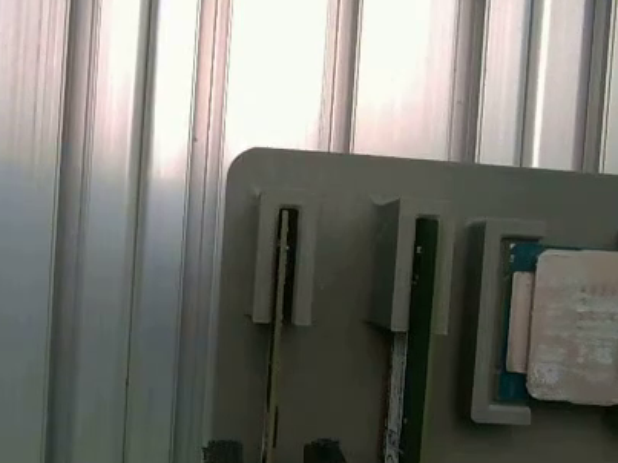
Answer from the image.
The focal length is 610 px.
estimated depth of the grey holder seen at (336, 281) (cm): 18.0
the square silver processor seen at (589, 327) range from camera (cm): 17.6
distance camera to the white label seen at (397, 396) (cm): 17.1
